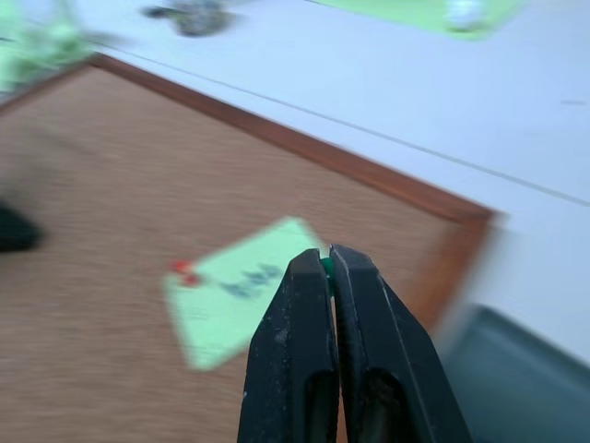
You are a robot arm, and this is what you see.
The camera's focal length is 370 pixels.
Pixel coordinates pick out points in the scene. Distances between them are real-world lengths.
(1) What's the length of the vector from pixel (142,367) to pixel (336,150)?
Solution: 6.2 inches
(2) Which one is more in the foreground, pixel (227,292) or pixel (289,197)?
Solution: pixel (227,292)
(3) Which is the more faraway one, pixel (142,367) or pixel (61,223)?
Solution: pixel (61,223)
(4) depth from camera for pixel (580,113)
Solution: 10.4 inches
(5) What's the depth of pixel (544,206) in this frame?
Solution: 8.4 inches
